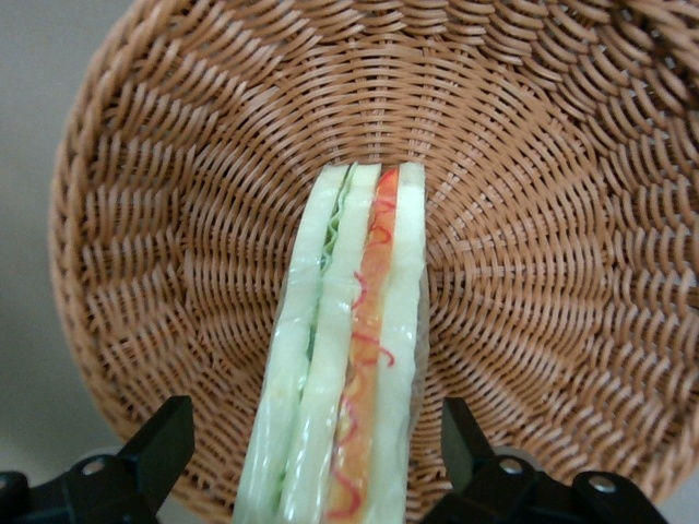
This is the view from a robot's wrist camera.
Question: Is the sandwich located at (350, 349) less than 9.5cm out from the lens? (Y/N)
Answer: N

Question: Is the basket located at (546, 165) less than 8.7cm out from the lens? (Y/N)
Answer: N

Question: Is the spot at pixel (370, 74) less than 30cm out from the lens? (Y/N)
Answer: Y

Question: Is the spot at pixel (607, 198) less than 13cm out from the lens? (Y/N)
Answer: N

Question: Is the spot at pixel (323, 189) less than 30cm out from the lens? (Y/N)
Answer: Y

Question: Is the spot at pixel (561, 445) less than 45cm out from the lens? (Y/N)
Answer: Y

